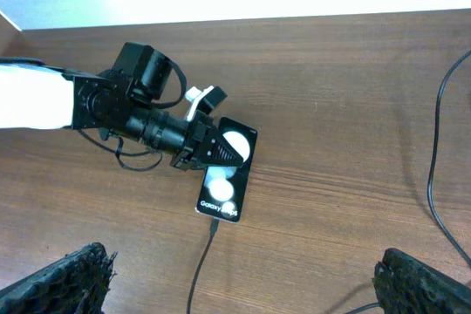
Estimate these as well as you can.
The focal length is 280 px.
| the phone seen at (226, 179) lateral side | left |
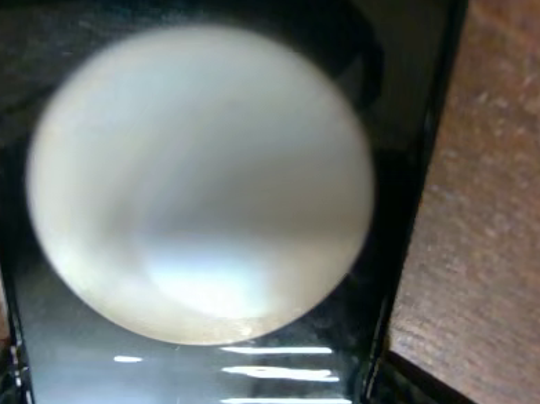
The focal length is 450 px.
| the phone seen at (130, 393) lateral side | left |
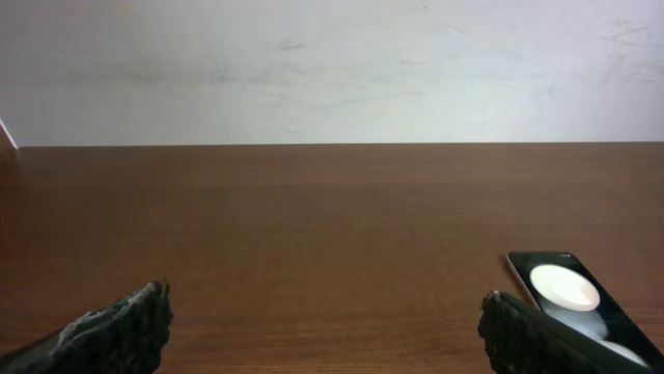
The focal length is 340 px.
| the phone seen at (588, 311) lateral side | right |
